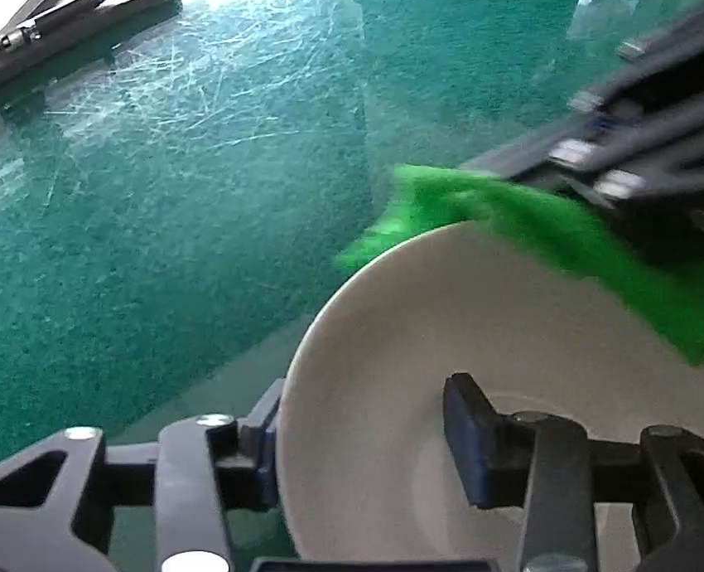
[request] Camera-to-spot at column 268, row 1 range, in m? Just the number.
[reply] 0.301
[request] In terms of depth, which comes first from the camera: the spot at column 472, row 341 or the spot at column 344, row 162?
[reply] spot at column 472, row 341
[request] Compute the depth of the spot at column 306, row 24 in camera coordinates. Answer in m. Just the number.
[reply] 0.285
